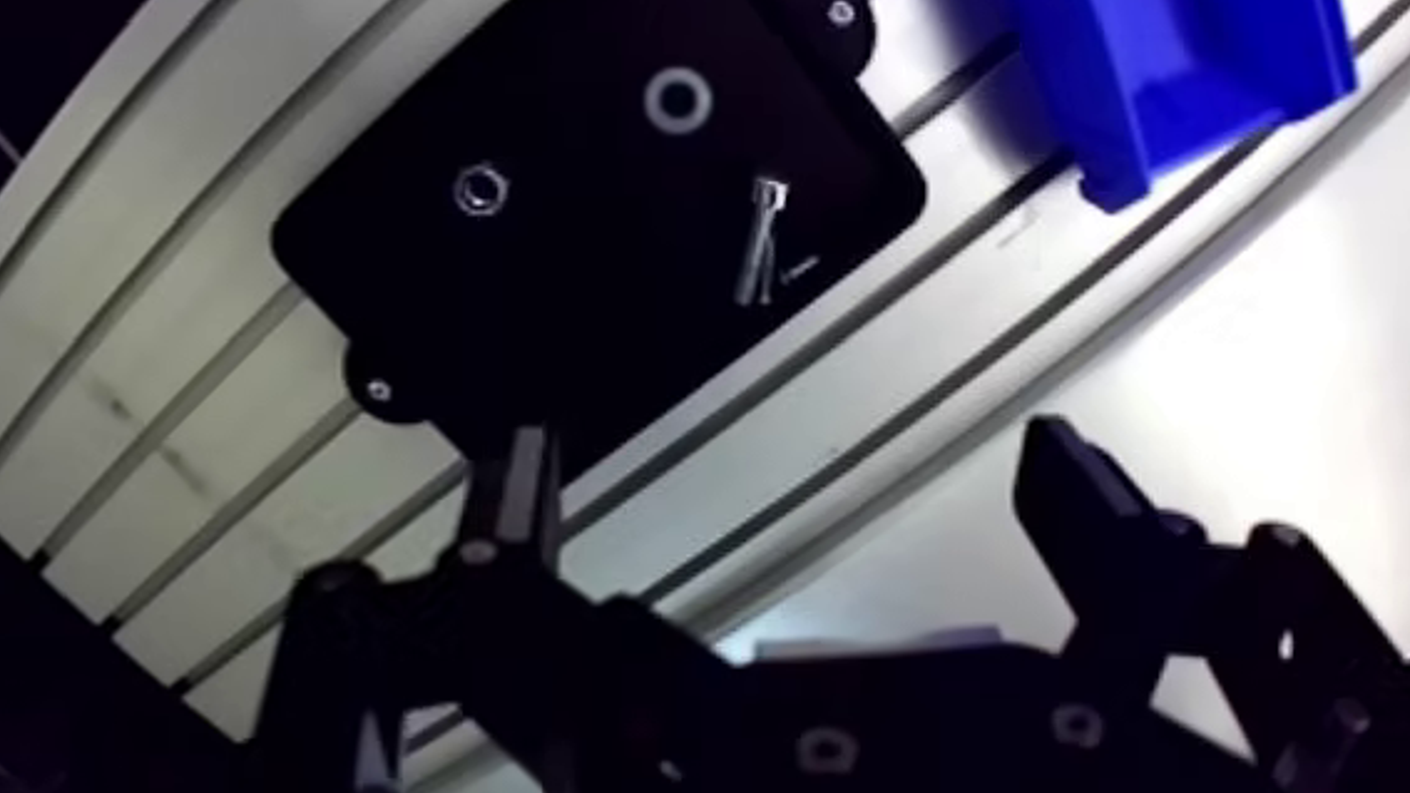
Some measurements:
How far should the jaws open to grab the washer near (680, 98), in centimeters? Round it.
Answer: Around 2 centimeters, I'd say.
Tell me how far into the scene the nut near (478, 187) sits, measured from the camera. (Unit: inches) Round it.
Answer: 13 inches, roughly.
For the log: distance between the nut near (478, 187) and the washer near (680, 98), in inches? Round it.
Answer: About 3 inches apart.
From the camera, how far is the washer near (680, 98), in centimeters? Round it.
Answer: The camera is 33 centimeters from the washer near (680, 98).
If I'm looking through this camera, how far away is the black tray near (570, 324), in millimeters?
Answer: Somewhere near 353 millimeters.
